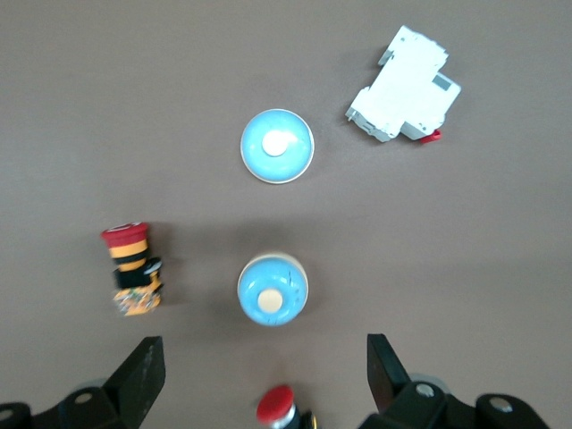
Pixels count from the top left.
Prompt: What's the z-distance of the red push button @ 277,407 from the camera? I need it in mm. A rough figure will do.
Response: Around 308 millimetres.

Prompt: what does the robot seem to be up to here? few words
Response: Picking up scattered parts

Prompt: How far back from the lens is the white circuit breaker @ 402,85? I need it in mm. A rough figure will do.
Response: Depth: 269 millimetres.

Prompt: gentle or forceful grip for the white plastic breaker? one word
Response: Gentle

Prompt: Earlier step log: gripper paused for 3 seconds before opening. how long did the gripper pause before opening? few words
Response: 3 seconds

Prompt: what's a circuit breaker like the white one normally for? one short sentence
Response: It cuts the power when a circuit draws too much current.

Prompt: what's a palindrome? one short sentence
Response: It's a word or phrase that reads the same forwards and backwards.

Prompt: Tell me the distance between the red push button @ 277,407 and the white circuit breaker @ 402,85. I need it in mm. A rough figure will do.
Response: Approximately 294 millimetres.

